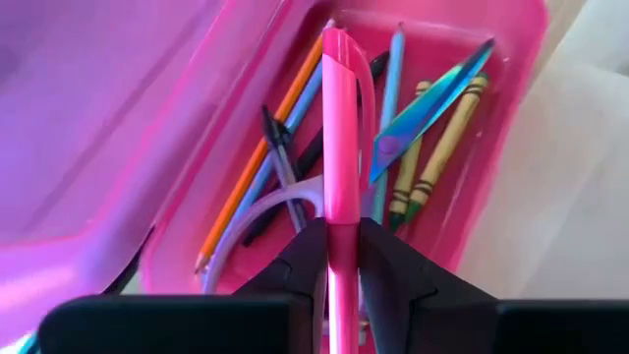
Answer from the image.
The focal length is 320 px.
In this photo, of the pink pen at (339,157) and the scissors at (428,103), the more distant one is the scissors.
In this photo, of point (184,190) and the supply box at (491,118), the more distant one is point (184,190).
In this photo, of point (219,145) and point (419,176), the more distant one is point (219,145).
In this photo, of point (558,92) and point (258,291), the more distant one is point (558,92).
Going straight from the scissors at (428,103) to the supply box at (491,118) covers 4 cm.
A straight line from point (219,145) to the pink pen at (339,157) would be 13 cm long.
